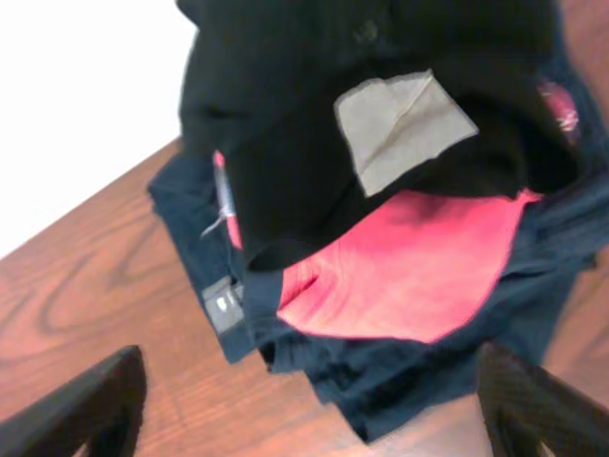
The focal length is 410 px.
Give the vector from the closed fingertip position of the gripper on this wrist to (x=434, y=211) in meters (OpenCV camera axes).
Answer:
(0.068, -0.043, 0.123)

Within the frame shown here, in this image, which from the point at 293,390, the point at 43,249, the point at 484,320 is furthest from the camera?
the point at 43,249

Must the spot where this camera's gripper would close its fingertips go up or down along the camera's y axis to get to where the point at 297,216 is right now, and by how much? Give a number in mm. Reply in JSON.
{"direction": "up", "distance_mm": 41}

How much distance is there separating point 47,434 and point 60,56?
1.052 ft

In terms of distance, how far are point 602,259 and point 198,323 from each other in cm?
33.4

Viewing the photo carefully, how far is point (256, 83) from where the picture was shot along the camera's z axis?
0.234 metres

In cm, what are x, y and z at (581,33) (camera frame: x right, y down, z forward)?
(22.6, -15.8, 32.9)

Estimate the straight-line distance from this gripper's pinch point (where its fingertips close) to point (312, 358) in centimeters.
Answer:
20.0

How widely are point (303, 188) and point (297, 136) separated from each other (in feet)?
0.095

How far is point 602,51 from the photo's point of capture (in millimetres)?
321

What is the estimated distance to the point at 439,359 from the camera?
11.66 inches

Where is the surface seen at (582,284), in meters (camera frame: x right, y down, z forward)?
(0.202, 0.041, 0.294)

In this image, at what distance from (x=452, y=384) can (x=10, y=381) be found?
17.76 inches

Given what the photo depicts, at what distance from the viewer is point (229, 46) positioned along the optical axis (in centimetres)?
24.4

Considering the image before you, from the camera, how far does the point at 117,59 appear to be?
1.066 feet

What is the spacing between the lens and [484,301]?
235mm

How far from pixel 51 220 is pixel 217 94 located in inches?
12.88

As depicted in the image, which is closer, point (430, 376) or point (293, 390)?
point (430, 376)

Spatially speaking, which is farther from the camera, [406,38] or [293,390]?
[293,390]

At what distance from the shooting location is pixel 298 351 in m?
0.285

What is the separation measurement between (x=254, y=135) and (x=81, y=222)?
0.314m

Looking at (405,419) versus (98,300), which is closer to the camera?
(405,419)

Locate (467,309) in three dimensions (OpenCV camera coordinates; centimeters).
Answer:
(9.3, 4.6, 23.3)

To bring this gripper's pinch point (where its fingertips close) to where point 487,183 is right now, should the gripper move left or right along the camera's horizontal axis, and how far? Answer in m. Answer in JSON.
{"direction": "right", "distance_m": 0.090}

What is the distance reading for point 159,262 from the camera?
1.353 ft

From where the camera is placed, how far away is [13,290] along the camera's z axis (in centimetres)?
46.8

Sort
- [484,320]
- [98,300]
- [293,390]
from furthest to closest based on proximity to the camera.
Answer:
[98,300]
[293,390]
[484,320]
